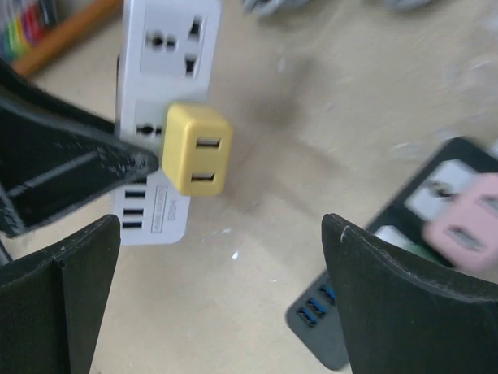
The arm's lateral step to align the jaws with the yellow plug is 1.2 cm to the left.
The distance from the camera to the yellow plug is 17.4 cm.
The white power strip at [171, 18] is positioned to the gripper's left.
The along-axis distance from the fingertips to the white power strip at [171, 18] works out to 10.1 cm.
